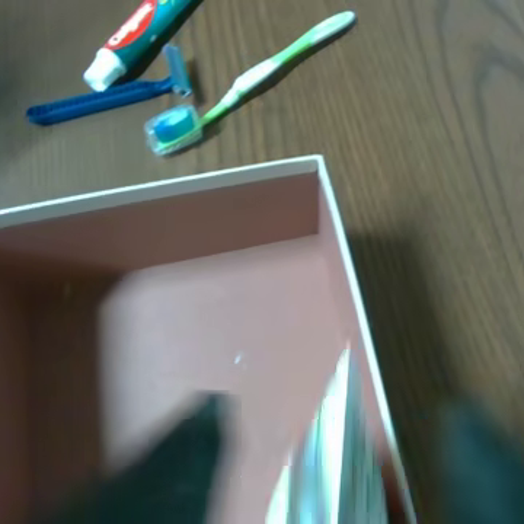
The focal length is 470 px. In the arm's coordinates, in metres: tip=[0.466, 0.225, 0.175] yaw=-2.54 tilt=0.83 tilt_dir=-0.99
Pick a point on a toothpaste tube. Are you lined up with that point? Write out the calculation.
Toothpaste tube: at (122, 42)
Going straight down, the gripper lands at: (321, 448)
Error right in the image ≈ -0.149 m
Error up in the image ≈ 0.269 m
Image right, in the arm's axes = (cos(yaw), sin(yaw)) = (cos(-2.54), sin(-2.54)) = (-0.824, -0.566)
Image up, in the arm's axes = (-sin(yaw), cos(yaw)) = (0.566, -0.824)
Move = error right · image right + error up · image up = -0.149 · (-0.824, -0.566) + 0.269 · (0.566, -0.824) = (0.275, -0.137) m
New position = tip + move = (0.466, 0.225) + (0.275, -0.137) = (0.741, 0.088) m
Distance to move = √(0.275² + (-0.137)²) = 0.307 m
Lined up (within 0.02 m)? 0.307 ≥ 0.02, so no
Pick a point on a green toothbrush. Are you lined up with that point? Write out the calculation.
Green toothbrush: at (175, 128)
Going straight down, the gripper lands at: (321, 448)
Error right in the image ≈ -0.101 m
Error up in the image ≈ 0.197 m
Image right, in the arm's axes = (cos(yaw), sin(yaw)) = (cos(-2.54), sin(-2.54)) = (-0.824, -0.566)
Image up, in the arm's axes = (-sin(yaw), cos(yaw)) = (0.566, -0.824)
Move = error right · image right + error up · image up = -0.101 · (-0.824, -0.566) + 0.197 · (0.566, -0.824) = (0.195, -0.105) m
New position = tip + move = (0.466, 0.225) + (0.195, -0.105) = (0.661, 0.120) m
Distance to move = √(0.195² + (-0.105)²) = 0.221 m
Lined up (within 0.02 m)? 0.221 ≥ 0.02, so no
